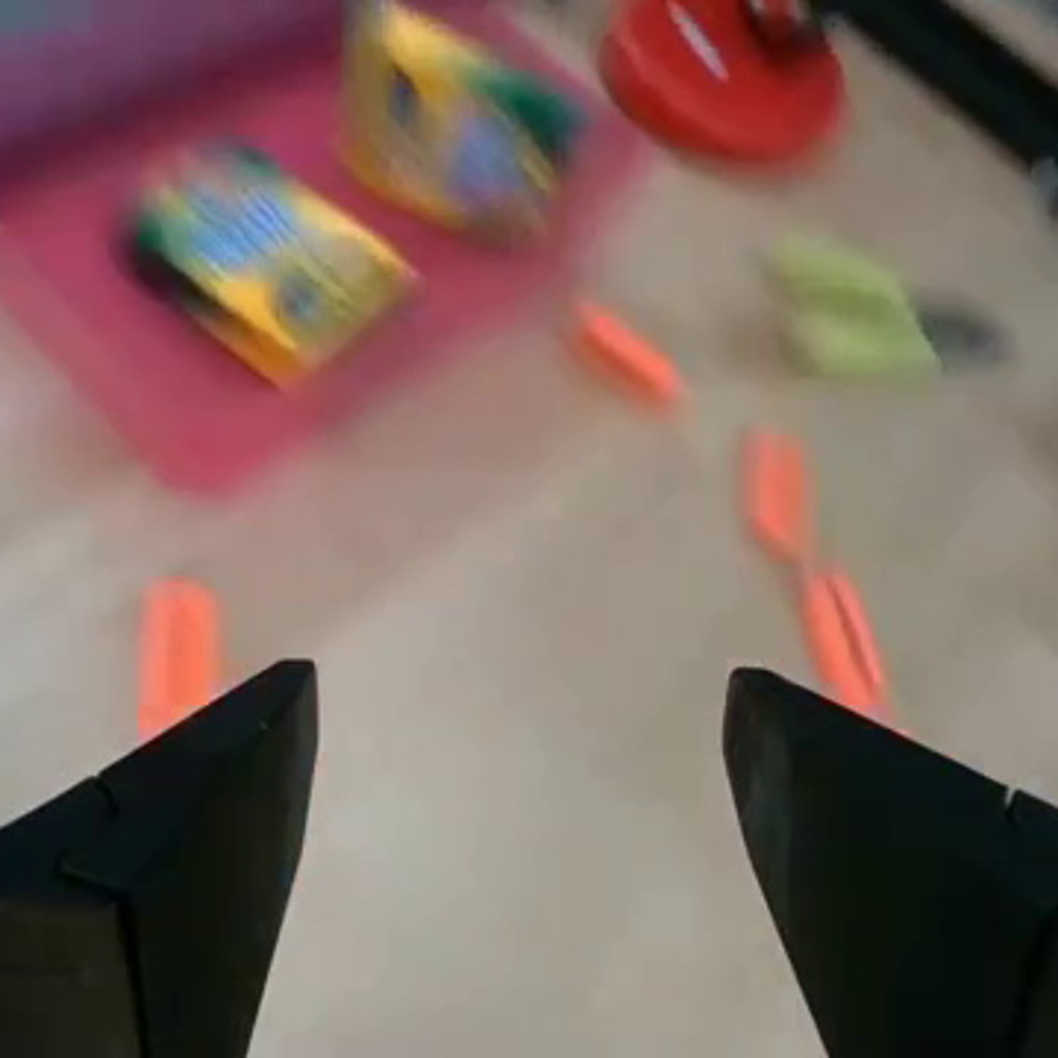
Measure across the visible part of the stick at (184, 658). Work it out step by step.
Actual size ~ 2.7 cm
Opposite edges: (139, 658), (221, 658)
Apparent size = 221 - 139 = 82 px
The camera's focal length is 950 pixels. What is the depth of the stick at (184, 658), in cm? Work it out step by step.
Distance = focal length * actual size / apparent size = 950 * 2.7 / 82 = 31.3 cm
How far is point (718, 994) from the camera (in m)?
0.32
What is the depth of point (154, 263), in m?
0.38
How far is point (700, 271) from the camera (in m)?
0.49
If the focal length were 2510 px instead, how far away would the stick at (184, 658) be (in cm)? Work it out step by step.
Distance = focal length * actual size / apparent size = 2510 * 2.7 / 82 = 82.6 cm
